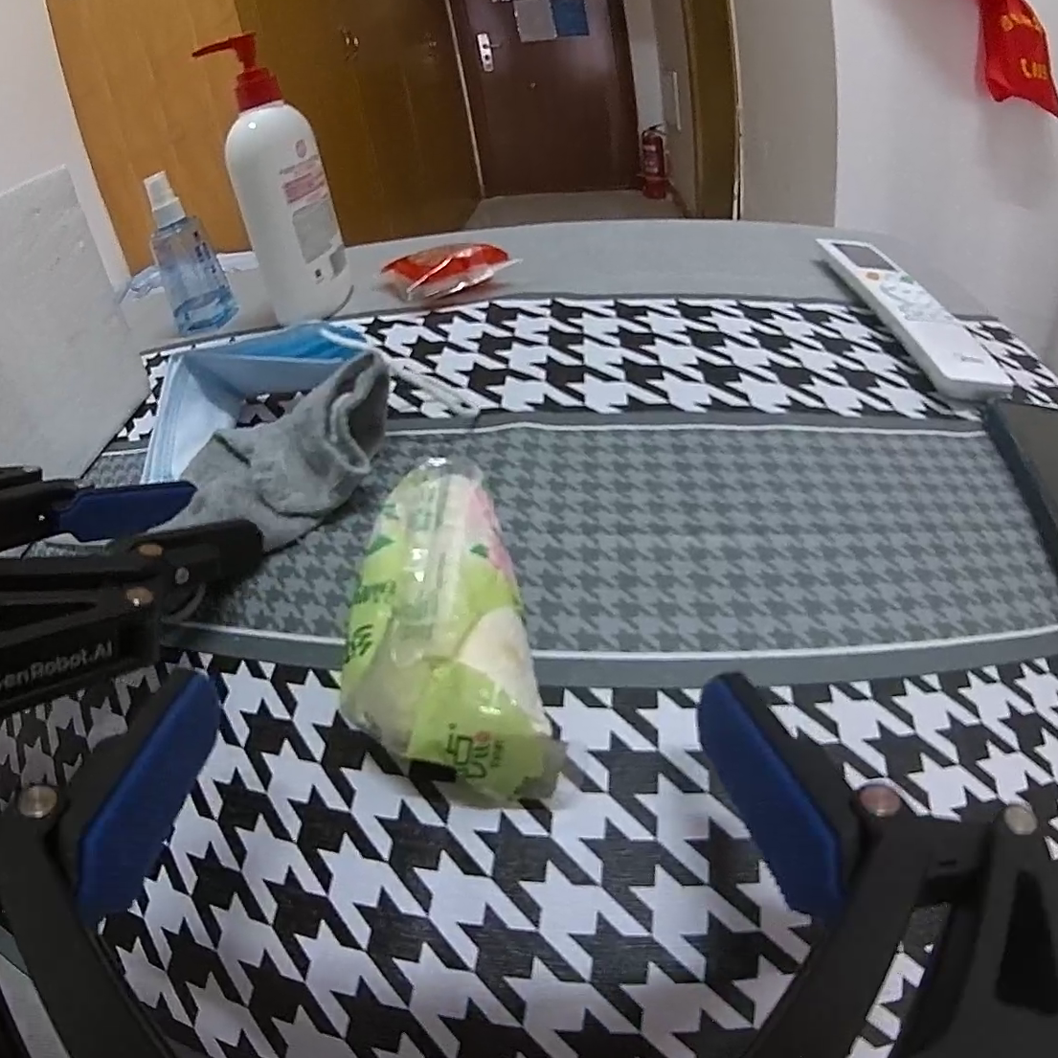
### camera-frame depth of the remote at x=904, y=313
Looks like 22.6 centimeters.

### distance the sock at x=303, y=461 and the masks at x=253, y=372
Looks like 7.3 centimeters.

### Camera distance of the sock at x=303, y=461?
The camera is 21.4 centimeters from the sock at x=303, y=461.

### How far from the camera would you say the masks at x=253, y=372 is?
I'd say 25.7 centimeters.

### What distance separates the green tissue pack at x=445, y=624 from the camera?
The camera is 12.6 centimeters from the green tissue pack at x=445, y=624.

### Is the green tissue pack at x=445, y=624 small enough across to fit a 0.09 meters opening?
yep

